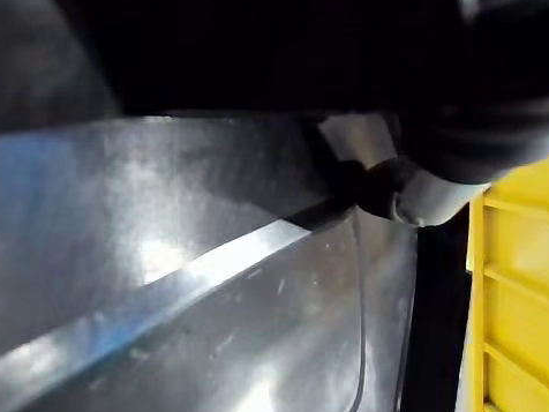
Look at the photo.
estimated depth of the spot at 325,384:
107 mm
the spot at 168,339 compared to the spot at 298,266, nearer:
the spot at 168,339
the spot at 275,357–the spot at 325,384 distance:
23 mm
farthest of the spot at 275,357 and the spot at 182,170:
the spot at 275,357
